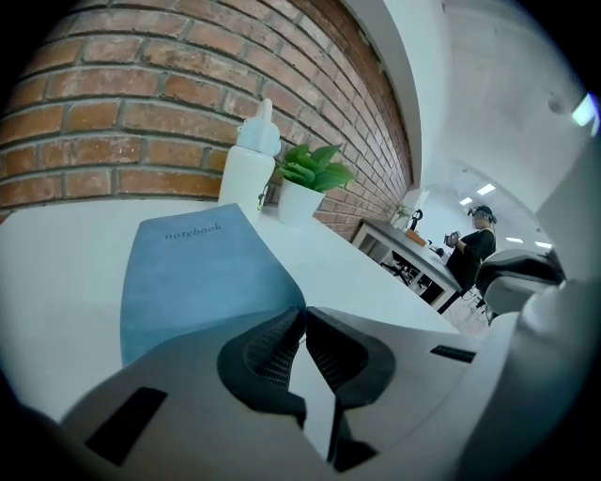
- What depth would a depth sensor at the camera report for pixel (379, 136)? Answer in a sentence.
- It's roughly 59.5 cm from the lens.
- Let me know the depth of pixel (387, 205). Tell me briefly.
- Looks like 136.4 cm.
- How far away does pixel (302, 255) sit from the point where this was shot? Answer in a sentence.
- It's roughly 26.2 cm from the lens.
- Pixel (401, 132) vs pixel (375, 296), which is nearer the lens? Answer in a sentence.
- The closer one is pixel (375, 296).
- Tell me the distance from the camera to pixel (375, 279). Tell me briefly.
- Depth: 28.4 cm.
